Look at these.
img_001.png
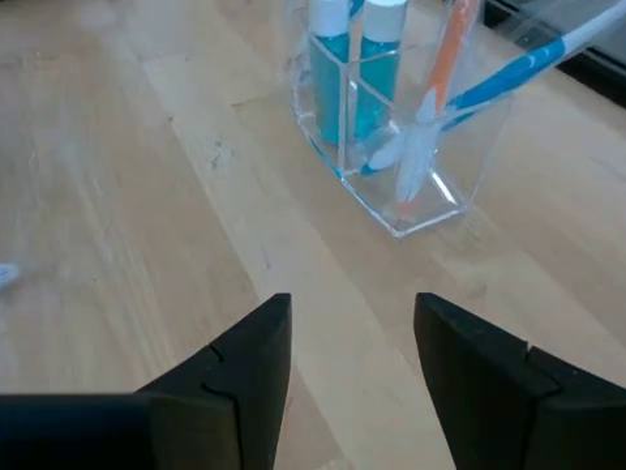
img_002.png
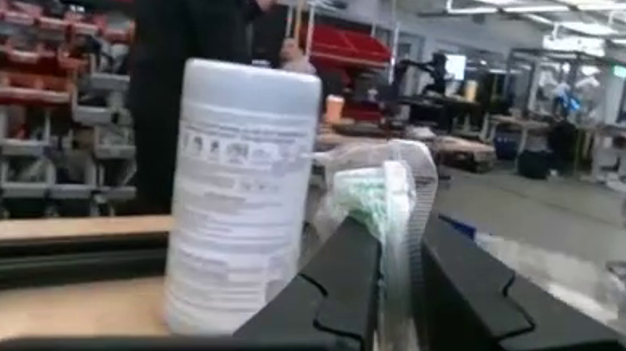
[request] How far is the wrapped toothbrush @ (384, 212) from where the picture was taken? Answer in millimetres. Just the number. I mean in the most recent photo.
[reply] 99
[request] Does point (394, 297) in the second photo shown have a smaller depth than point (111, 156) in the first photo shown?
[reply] Yes
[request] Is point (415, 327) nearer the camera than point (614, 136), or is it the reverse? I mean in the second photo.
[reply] point (415, 327)
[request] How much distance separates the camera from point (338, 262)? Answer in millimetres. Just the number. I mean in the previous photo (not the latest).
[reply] 229
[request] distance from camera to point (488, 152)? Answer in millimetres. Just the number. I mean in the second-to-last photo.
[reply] 282
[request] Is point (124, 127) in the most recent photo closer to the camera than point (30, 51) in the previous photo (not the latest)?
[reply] No
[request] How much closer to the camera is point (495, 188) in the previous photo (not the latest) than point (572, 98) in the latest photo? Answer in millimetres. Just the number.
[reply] 4969
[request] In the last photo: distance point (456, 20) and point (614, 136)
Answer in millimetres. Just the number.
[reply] 2019
